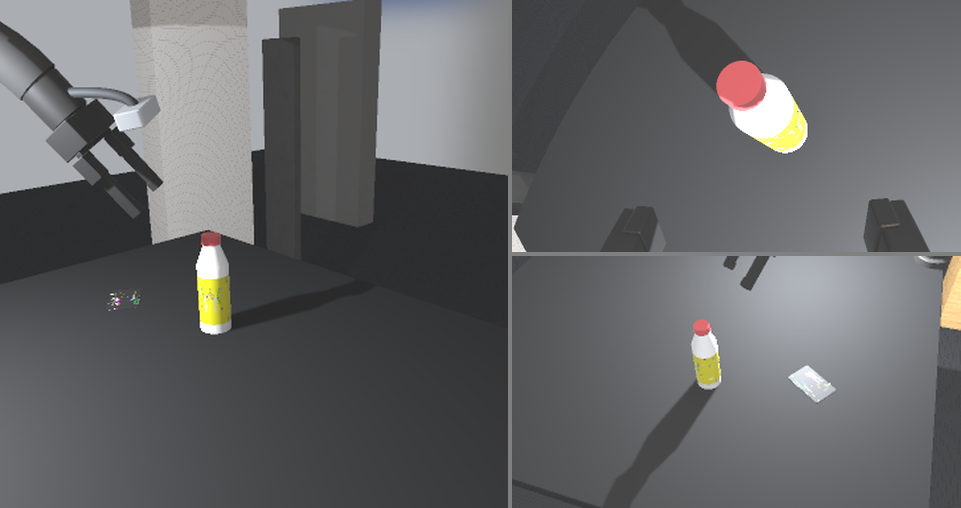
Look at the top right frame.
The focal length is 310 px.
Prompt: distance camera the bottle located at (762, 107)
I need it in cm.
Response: about 20.6 cm

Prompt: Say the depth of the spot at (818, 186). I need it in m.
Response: about 0.308 m

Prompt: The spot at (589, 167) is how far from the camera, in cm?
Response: about 42.1 cm

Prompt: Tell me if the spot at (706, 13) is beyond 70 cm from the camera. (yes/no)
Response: no

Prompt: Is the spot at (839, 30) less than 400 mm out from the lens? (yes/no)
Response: yes

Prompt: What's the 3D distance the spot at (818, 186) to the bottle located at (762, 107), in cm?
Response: about 14.3 cm

